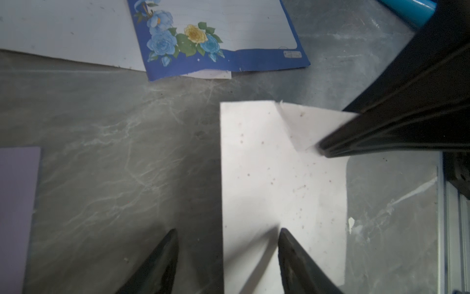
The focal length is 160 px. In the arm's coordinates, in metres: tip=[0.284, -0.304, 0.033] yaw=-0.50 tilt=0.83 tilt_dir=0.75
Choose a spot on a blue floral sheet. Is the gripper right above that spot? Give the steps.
Blue floral sheet: pixel (178, 50)
Spot straight below the gripper: (230, 237)
Gap right in the image ≈ -0.040 m
Gap up in the image ≈ 0.129 m
Image right, in the arm's axes = (cos(yaw), sin(yaw)) = (cos(-0.50), sin(-0.50)) = (0.878, -0.479)
Image up, in the arm's axes = (-sin(yaw), cos(yaw)) = (0.479, 0.878)
Move = gap right × image right + gap up × image up = -0.040 × (0.878, -0.479) + 0.129 × (0.479, 0.878) = (0.027, 0.132) m
Goal = tip + move = (0.284, -0.304) + (0.027, 0.132) = (0.311, -0.172) m
Length of the move = √(0.027² + 0.132²) = 0.135 m
Lined up (within 0.02 m)? 0.135 ≥ 0.02, so no
